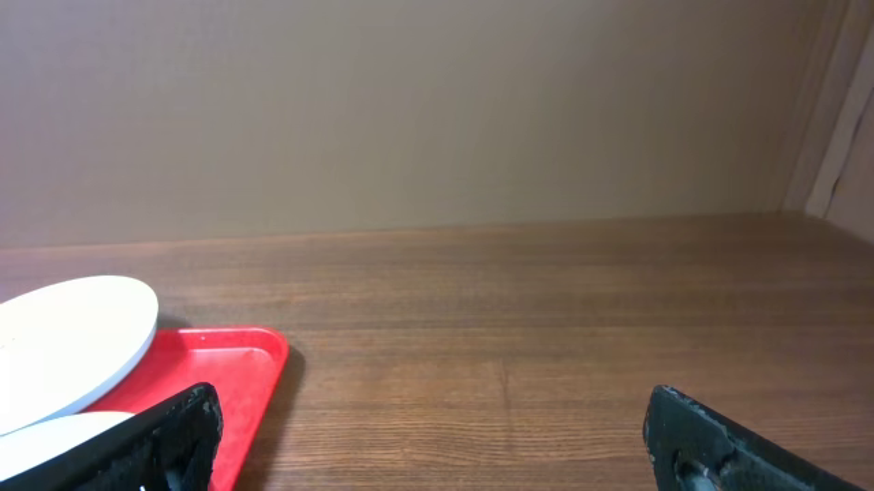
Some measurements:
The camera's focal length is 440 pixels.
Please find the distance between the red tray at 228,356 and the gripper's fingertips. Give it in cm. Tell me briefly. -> approx 35 centimeters
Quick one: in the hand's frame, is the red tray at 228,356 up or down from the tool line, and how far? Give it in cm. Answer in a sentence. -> The gripper should go 18 centimeters down.
